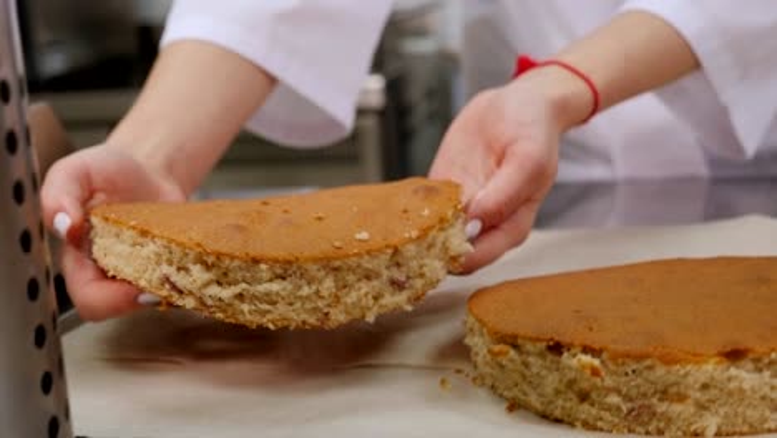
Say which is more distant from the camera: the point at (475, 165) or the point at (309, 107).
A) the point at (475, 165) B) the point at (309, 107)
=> B
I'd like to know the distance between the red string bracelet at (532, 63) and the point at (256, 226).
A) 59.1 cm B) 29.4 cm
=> B
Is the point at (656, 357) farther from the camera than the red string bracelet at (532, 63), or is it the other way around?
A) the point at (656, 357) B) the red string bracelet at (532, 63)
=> B
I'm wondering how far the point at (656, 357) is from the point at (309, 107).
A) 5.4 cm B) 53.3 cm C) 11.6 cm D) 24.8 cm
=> B
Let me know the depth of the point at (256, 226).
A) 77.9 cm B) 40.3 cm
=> A
